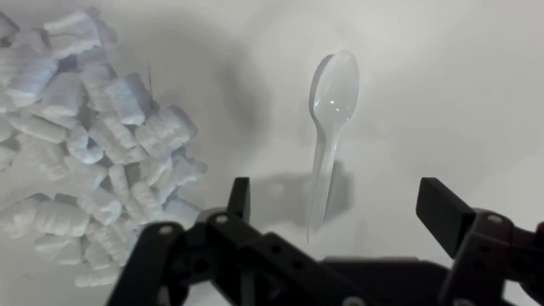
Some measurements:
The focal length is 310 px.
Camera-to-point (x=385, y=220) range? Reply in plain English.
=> Point (x=385, y=220) sits about 246 millimeters away.
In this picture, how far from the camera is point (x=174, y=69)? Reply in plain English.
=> Roughly 206 millimeters.
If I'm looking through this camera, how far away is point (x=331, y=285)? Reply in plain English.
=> 75 millimeters or so.
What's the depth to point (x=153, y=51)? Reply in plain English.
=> Its depth is about 203 millimeters.
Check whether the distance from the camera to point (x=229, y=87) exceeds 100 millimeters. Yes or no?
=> yes
